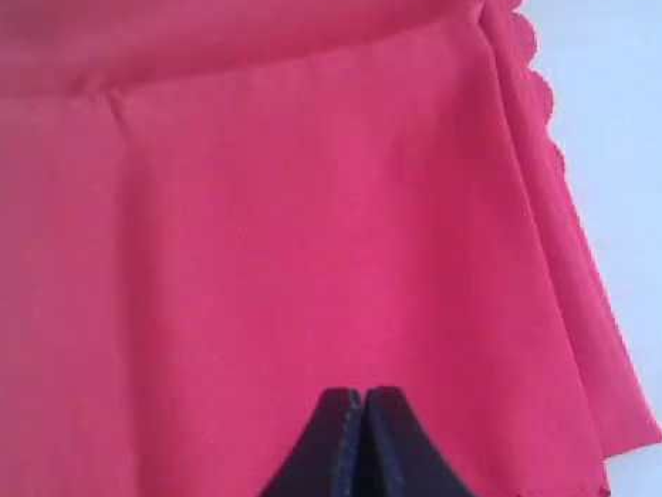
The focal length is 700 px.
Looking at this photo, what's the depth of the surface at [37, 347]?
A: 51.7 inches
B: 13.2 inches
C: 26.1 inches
B
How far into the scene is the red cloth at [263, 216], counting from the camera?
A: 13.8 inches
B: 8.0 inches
A
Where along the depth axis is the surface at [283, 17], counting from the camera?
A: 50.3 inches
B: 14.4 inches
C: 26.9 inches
B
